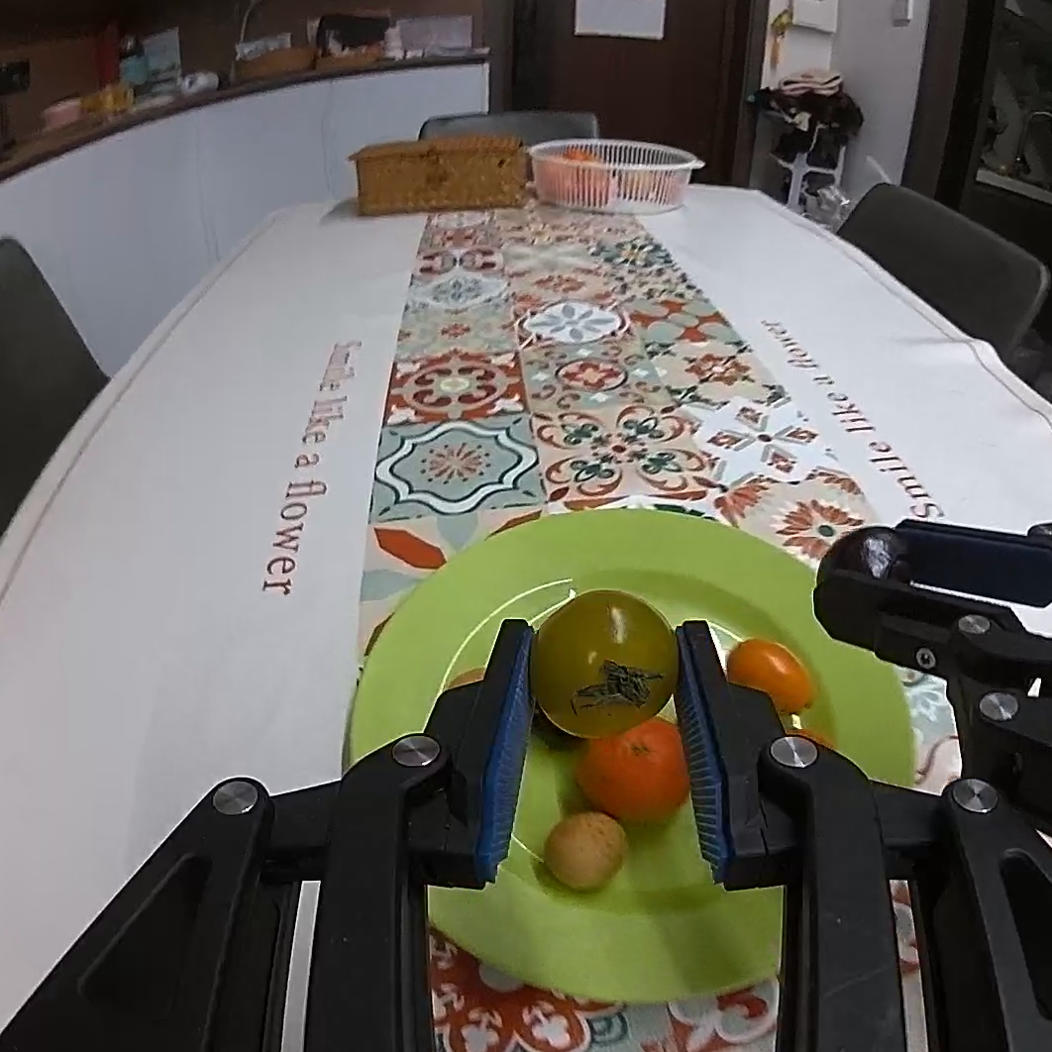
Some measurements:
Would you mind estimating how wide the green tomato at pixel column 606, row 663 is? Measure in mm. Probably around 26 millimetres.
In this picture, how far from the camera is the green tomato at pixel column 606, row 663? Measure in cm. About 10.1 centimetres.
